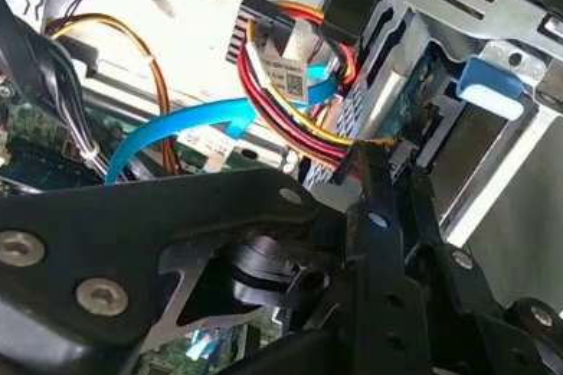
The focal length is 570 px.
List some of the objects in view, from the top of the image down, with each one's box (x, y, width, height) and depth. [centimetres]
1. multicolored power cable: [238, 1, 121, 168], 15.5 cm
2. green circuit board: [6, 102, 126, 60], 29.7 cm

